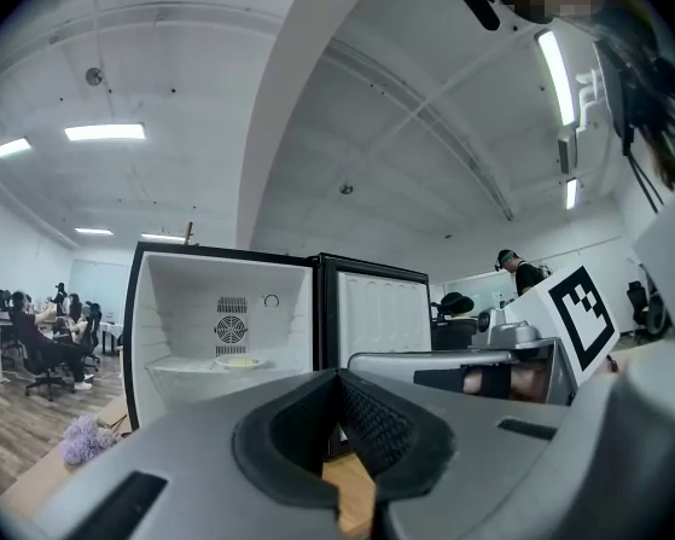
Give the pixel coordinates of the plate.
column 237, row 365
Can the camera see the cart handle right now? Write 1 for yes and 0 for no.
0
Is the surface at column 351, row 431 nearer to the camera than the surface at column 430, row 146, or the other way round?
the surface at column 351, row 431
